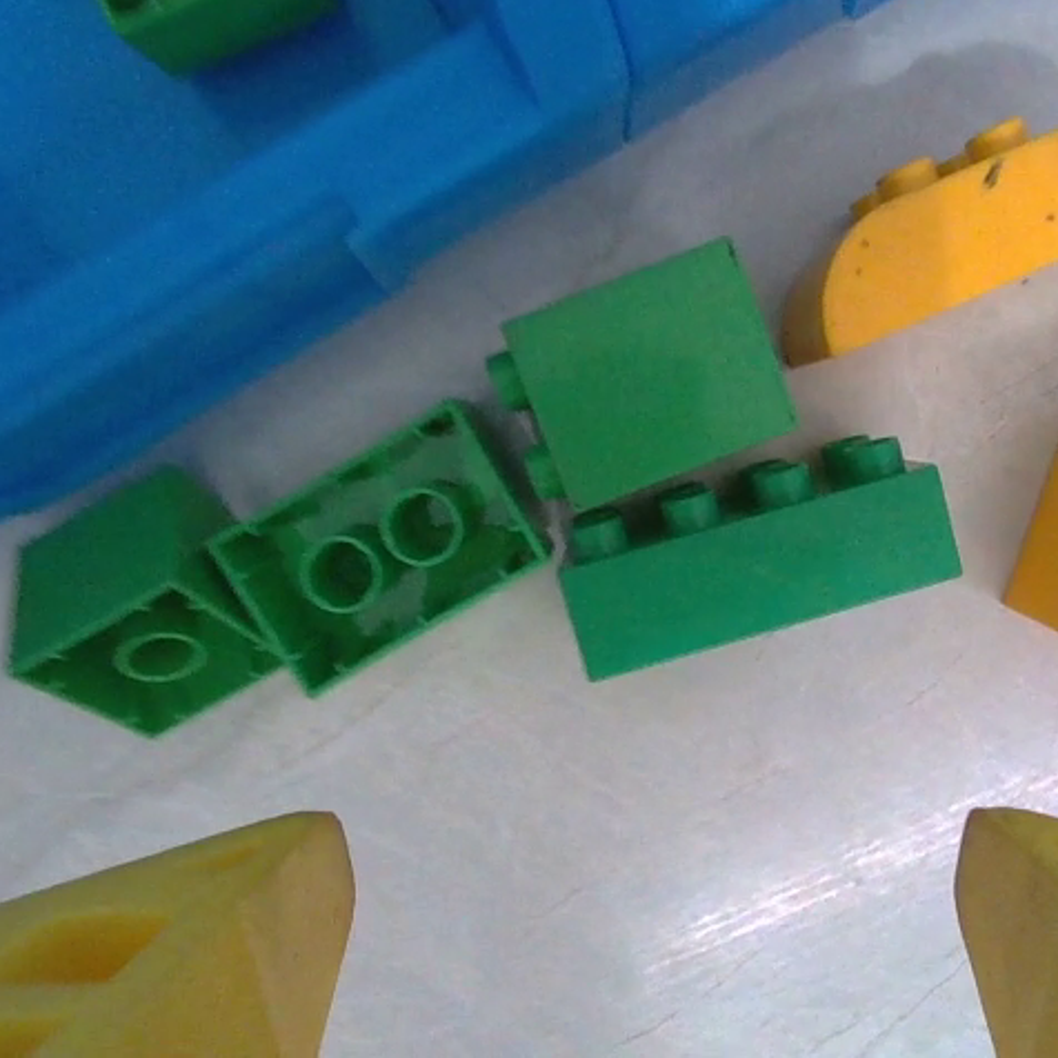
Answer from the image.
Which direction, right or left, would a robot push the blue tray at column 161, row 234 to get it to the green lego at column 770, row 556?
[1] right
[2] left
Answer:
[1] right
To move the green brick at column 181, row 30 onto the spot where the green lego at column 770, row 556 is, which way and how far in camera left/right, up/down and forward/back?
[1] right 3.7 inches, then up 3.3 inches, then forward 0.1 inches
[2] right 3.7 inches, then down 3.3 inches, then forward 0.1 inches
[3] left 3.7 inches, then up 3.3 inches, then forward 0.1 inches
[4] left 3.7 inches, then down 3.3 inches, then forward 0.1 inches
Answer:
[2] right 3.7 inches, then down 3.3 inches, then forward 0.1 inches
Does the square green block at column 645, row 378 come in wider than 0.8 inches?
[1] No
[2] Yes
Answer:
[2] Yes
